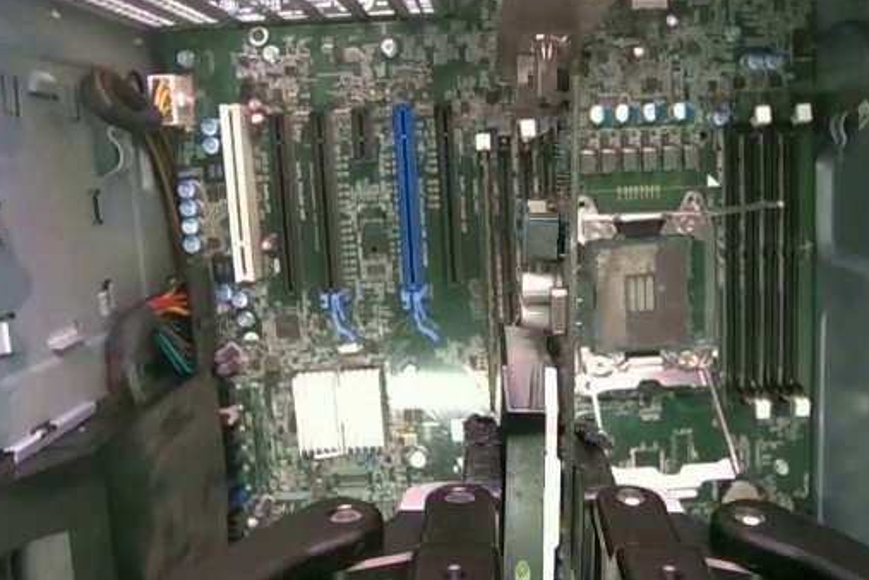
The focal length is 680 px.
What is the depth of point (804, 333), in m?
0.35
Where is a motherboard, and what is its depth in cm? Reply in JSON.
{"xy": [355, 175], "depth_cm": 33.9}
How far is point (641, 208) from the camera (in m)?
0.34
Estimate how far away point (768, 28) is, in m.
0.34
